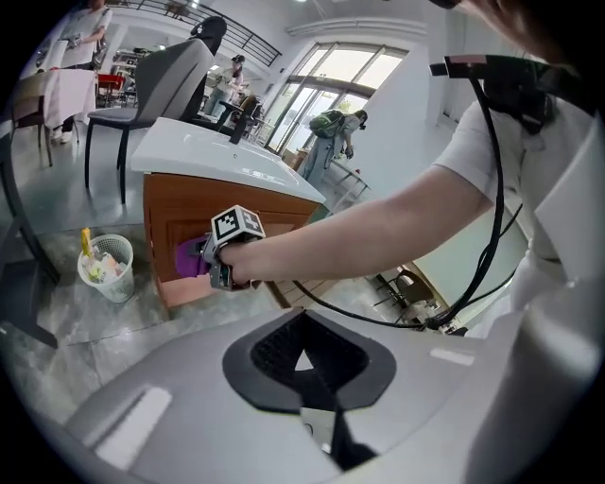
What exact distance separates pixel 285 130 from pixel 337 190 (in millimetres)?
3101

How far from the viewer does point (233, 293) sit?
87.8 centimetres

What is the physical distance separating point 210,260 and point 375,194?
8.956 feet

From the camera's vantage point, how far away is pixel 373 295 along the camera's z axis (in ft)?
6.457

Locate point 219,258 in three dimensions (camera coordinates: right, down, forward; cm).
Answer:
(-16.6, 3.7, 25.8)

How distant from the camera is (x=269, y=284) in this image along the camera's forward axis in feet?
3.517

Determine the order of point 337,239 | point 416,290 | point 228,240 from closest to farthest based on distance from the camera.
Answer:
point 337,239
point 228,240
point 416,290

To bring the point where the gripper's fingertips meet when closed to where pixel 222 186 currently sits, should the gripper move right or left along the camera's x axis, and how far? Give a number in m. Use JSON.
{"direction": "left", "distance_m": 0.191}

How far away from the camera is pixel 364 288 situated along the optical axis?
6.399 feet

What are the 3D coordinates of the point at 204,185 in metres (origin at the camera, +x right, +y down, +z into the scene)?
(-0.209, -0.115, 0.255)

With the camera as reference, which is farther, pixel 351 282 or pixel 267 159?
pixel 351 282

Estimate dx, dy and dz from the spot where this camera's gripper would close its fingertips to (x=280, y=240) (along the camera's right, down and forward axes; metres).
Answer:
(-0.045, -0.053, 0.113)

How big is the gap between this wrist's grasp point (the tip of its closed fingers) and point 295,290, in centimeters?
103.8

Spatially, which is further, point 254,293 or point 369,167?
point 369,167

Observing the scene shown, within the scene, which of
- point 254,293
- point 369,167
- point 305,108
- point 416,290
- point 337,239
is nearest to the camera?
point 337,239

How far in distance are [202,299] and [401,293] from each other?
88.49 inches

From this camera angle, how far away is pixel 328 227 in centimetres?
19.6

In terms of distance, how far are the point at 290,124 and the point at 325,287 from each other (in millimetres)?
4759

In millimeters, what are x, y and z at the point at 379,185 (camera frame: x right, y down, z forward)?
(1364, -981, 2303)

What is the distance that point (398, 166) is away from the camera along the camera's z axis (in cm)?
207.2

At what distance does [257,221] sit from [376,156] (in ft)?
9.396

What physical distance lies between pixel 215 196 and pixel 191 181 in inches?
2.60

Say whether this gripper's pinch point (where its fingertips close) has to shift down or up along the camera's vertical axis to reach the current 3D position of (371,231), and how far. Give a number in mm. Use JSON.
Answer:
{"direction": "up", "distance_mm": 65}

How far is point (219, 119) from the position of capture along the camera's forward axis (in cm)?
76.9

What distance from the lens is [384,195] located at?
2.279 m

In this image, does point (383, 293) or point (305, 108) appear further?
point (305, 108)

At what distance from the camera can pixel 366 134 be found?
2.286m
